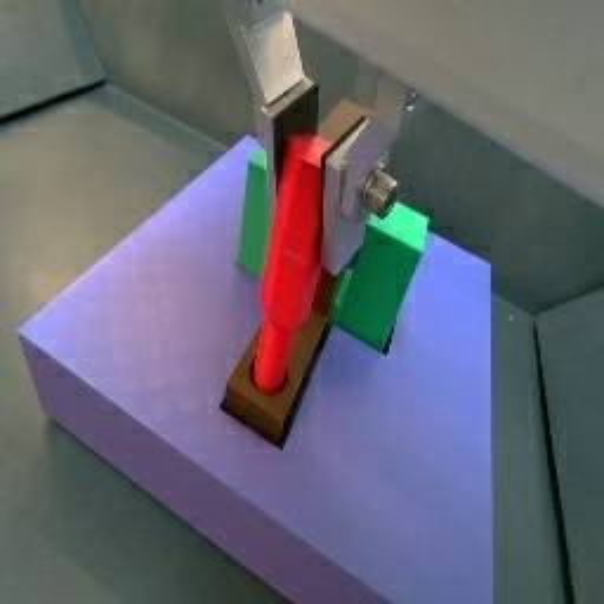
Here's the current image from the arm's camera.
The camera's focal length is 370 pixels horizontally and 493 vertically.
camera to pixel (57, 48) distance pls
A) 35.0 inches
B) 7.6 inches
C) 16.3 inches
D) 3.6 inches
C
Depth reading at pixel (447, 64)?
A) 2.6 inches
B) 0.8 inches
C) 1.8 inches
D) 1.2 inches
A
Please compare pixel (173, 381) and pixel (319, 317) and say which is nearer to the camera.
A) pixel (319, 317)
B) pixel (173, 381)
B
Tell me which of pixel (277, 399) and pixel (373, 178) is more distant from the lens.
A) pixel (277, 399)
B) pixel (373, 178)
A
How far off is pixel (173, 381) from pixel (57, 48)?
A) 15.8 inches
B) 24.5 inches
A
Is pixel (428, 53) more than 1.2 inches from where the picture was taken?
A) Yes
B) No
A
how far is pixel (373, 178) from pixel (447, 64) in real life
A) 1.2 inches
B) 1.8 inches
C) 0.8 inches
B
